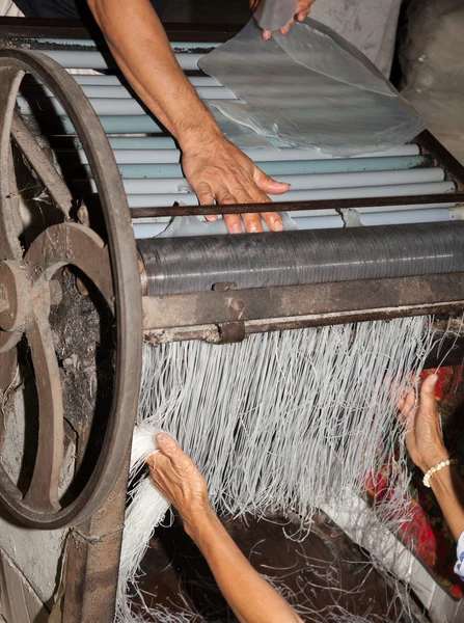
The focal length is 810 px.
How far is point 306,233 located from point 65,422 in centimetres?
58

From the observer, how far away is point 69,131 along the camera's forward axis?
1.78 meters

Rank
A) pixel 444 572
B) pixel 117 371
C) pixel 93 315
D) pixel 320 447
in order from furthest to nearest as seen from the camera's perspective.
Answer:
pixel 444 572 > pixel 320 447 > pixel 93 315 > pixel 117 371

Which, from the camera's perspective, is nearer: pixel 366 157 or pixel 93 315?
pixel 93 315

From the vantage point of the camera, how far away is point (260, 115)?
1.94 m

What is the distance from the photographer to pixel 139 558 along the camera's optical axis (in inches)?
80.4

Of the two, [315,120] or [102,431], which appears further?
[315,120]

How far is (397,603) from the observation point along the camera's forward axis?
2783 mm

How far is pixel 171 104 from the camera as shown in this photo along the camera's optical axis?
1.70 metres

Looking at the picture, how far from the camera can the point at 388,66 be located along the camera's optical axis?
3895mm

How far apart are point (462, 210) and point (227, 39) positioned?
0.87 metres

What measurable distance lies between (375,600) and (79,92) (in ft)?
7.05

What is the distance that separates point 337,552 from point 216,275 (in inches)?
73.5

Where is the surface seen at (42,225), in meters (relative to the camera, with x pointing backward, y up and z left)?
(-1.87, 0.20, 0.44)

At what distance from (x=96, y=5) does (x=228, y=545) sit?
4.02 ft

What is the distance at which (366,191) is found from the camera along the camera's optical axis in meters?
1.81

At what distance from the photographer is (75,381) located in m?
1.43

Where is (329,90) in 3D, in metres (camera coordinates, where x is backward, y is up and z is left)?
(-2.16, 0.59, -0.26)

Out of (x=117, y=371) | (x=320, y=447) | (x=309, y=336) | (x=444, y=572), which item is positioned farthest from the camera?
(x=444, y=572)

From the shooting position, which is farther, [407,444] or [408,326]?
[407,444]

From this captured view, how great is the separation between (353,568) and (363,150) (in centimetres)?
159

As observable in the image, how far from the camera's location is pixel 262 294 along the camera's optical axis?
1327 millimetres

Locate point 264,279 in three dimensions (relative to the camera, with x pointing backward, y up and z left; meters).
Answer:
(-1.39, 0.05, -0.06)
